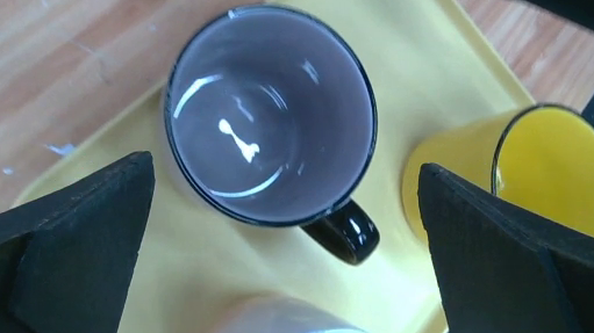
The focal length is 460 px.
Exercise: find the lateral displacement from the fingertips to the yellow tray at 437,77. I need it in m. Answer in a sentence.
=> The lateral shift required before the jaws line up with the yellow tray at 437,77 is 0.103 metres right.
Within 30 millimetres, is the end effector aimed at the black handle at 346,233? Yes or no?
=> no
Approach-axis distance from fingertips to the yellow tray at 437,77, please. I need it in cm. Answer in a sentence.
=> Counting only the direction the gripper points, the yellow tray at 437,77 is ahead of the jaw tips by 14.1 centimetres.
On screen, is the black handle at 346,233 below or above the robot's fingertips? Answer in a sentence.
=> In the photo, the black handle at 346,233 is below the robot's fingertips.
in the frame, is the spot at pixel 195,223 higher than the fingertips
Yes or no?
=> No.
